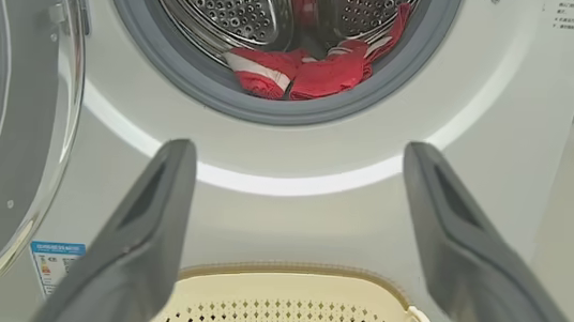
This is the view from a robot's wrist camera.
farther from camera (the spot at (135, 263) vs the spot at (371, 98)): the spot at (371, 98)
distance the spot at (371, 98) to the spot at (1, 27): 32.4 centimetres
the spot at (193, 64) or the spot at (1, 27) farther away: the spot at (193, 64)
3D dist the spot at (135, 263) to the spot at (357, 289): 54.0 centimetres
